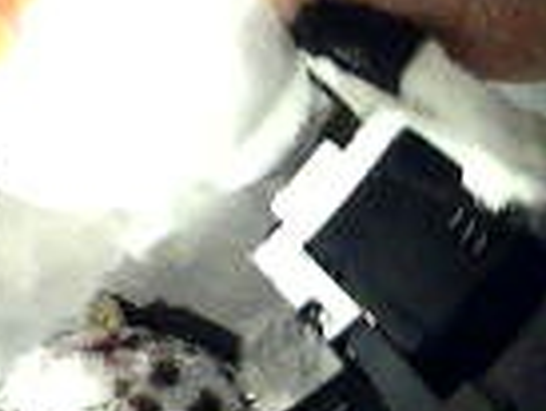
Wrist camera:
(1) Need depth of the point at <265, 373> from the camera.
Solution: 127 mm.
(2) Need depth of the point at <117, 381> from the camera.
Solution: 72 mm.
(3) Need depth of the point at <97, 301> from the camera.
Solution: 115 mm.
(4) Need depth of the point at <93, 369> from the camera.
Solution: 68 mm.
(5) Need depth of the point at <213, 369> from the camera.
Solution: 97 mm.
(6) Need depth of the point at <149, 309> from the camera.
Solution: 118 mm.
